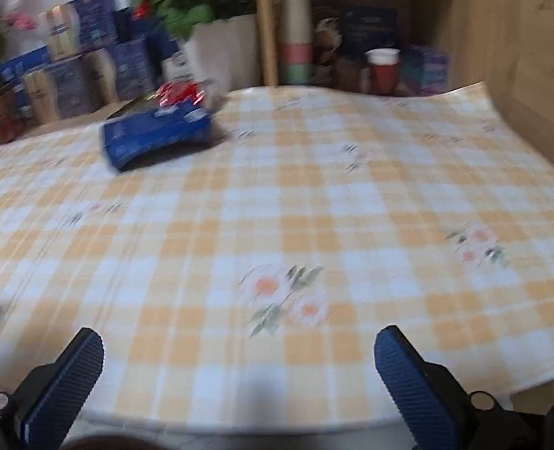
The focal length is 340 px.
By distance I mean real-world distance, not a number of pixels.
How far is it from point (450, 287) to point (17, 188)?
570 millimetres

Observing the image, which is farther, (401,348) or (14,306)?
(14,306)

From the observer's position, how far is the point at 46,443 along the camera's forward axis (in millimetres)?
57

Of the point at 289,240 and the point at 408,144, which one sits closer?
the point at 289,240

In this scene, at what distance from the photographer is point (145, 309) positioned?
9.13 inches

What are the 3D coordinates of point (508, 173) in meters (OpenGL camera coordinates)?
(0.321, 0.073, -0.385)

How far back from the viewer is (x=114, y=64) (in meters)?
0.74

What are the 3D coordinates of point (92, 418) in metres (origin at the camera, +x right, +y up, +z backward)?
(-0.110, -0.119, -0.160)

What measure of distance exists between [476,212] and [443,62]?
52.0 centimetres

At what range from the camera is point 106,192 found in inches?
14.56

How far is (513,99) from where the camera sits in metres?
0.57

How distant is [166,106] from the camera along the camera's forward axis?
1.644 feet

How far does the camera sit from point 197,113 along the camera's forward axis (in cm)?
44.9

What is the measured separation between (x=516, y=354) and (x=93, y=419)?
0.29 m

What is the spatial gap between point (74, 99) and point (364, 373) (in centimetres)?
92.0

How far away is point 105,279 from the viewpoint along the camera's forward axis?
0.26 metres

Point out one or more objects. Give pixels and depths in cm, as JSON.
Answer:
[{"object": "table", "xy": [349, 214], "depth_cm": 31.7}, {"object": "red cup", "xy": [382, 68], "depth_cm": 62.5}, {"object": "flat blue packet", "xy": [157, 138], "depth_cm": 40.2}, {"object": "shiny red wrapper", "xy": [179, 92], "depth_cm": 56.4}]

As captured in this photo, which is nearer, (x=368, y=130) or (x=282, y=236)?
(x=282, y=236)
